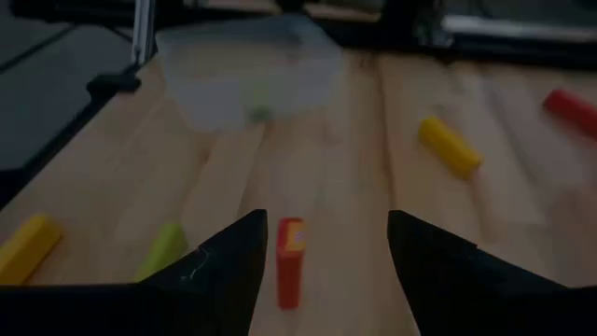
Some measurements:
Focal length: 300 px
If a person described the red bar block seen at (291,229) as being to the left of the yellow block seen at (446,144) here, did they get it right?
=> Yes.
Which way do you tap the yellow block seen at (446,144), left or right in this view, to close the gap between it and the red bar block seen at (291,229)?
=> Left.
